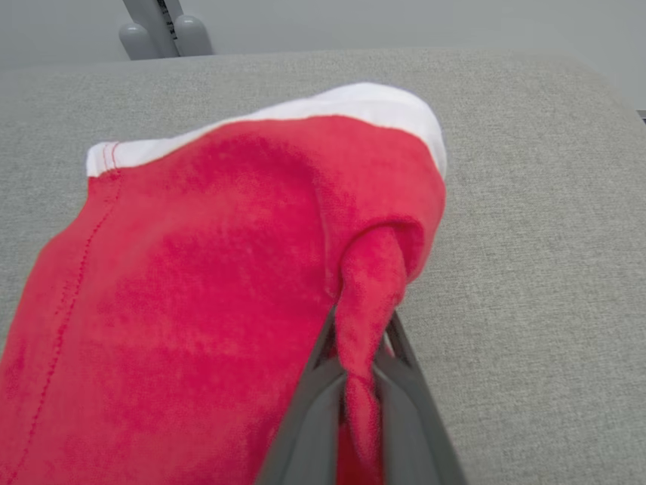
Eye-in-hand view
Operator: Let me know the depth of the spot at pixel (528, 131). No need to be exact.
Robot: approx. 204 mm
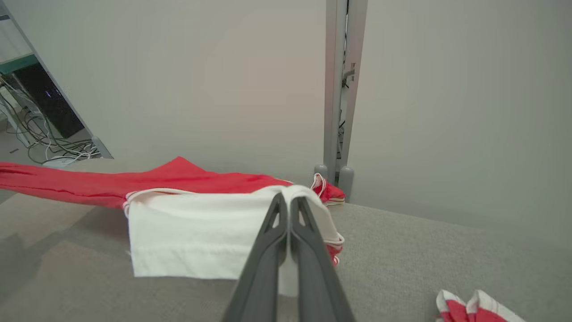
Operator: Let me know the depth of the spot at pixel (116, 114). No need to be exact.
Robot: approx. 539 mm
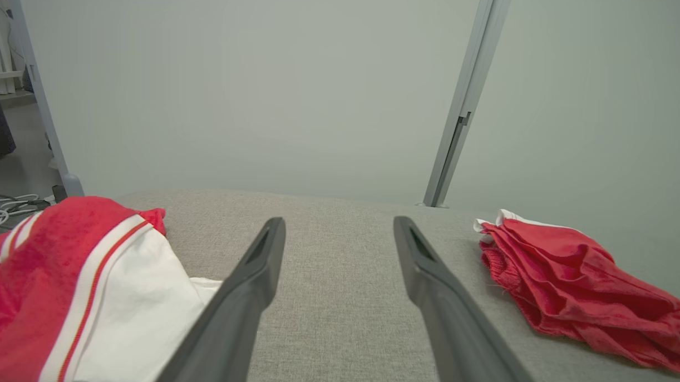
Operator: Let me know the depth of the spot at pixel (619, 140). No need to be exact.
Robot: approx. 712 mm
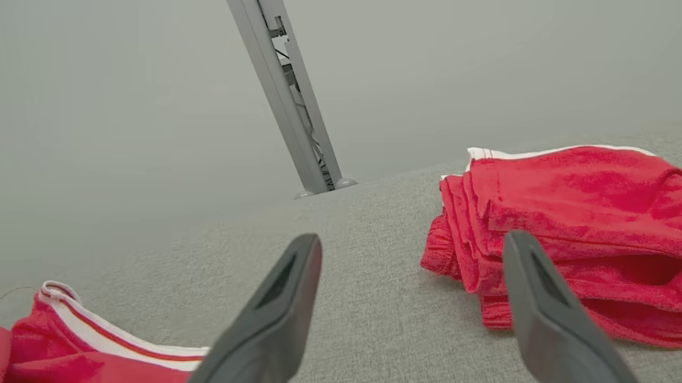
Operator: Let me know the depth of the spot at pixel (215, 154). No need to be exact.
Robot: approx. 727 mm
